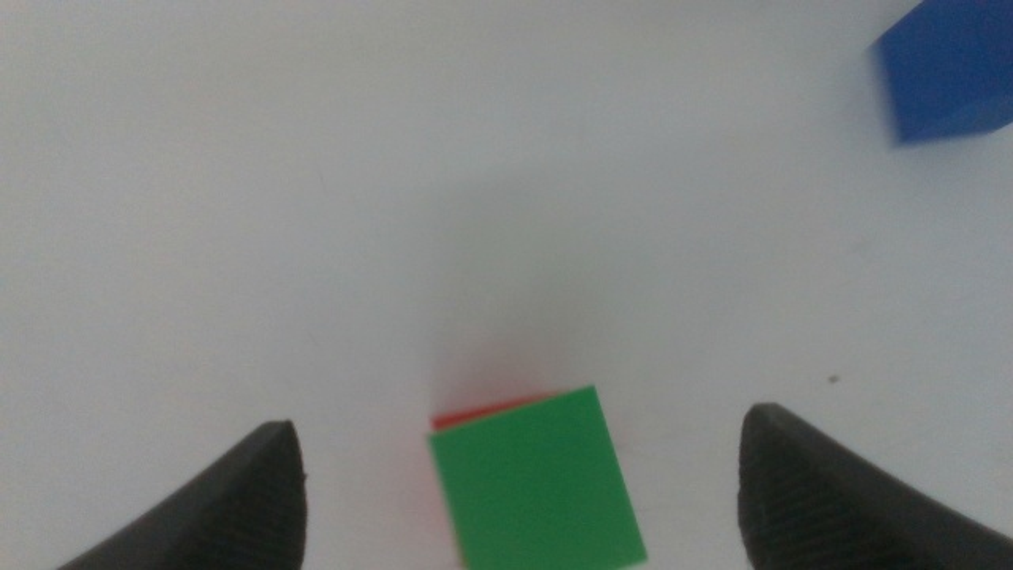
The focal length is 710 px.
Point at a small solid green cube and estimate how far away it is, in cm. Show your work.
Position in the image: (540, 505)
Opposite edges: (453, 521), (620, 472)
Size in the image = √((620 - 453)² + (521 - 472)²) = 174 px
True size ≈ 4.5 cm
Distance from the camera = focal length × true size / size in the image = 710 × 4.5 / 174 = 18.4 cm
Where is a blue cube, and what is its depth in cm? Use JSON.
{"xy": [944, 48], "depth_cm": 30.0}
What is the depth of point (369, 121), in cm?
31.9
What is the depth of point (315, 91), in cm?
31.9
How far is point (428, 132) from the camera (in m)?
0.321
